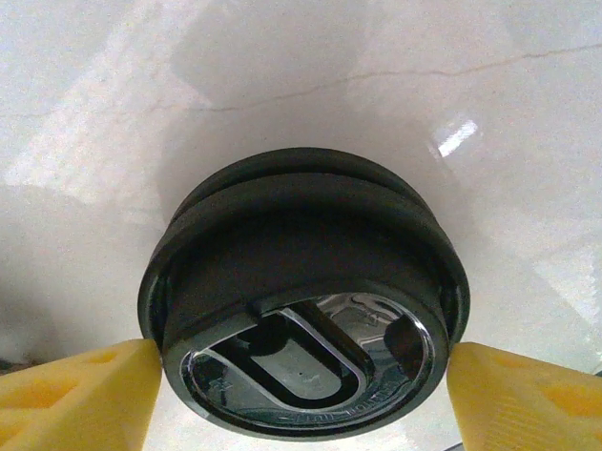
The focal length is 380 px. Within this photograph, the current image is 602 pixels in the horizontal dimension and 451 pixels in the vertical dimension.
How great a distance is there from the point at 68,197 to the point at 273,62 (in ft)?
0.224

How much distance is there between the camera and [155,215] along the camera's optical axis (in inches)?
4.21

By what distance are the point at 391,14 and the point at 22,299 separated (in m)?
0.137

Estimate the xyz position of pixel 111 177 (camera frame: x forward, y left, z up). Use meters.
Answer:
(0.101, 0.052, 0.013)

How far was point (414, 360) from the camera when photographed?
0.088 meters

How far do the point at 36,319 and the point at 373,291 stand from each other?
0.117 m

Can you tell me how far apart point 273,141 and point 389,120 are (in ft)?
0.099

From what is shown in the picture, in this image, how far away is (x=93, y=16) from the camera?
8.3 cm

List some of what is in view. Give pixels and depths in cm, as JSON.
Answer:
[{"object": "black lid", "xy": [301, 273], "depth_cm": 7.2}]

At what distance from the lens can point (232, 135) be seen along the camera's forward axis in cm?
9.6

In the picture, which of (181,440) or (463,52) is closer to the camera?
(463,52)

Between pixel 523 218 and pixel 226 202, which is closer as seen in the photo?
pixel 226 202

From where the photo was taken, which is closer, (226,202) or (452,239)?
(226,202)

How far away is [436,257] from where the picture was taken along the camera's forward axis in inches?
3.38

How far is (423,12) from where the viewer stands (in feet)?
0.274

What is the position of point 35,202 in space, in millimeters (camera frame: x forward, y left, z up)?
(105, 75, 6)

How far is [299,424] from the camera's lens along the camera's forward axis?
101 mm

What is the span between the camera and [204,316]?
74 mm
